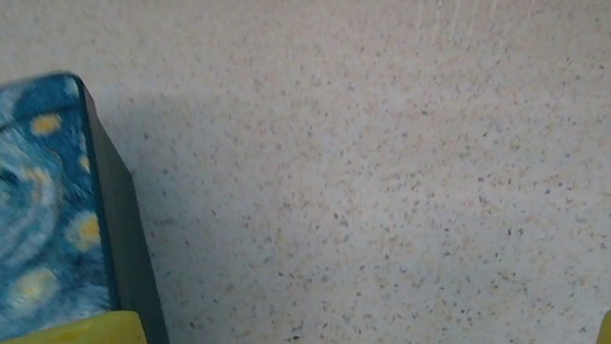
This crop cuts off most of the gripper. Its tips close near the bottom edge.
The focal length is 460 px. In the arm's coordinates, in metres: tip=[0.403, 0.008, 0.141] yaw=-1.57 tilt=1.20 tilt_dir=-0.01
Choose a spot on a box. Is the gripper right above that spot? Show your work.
Box: pixel (40, 218)
Spot straight below the gripper: below the picture
Error right in the picture: about -0.123 m
Error up in the picture: about 0.064 m
Picture right, in the arm's axes = (cos(yaw), sin(yaw)) = (cos(-1.57), sin(-1.57)) = (0.001, -1.000)
Picture up, in the arm's axes = (-sin(yaw), cos(yaw)) = (1.000, 0.001)
Move = error right * picture right + error up * picture up = -0.123 * (0.001, -1.000) + 0.064 * (1.000, 0.001) = (0.064, 0.123) m
Goal = tip + move = (0.403, 0.008) + (0.064, 0.123) = (0.467, 0.131) m
Distance to move = sqrt(0.064^2 + 0.123^2) = 0.139 m
Lined up (within 0.02 m)? 0.139 >= 0.02, so no
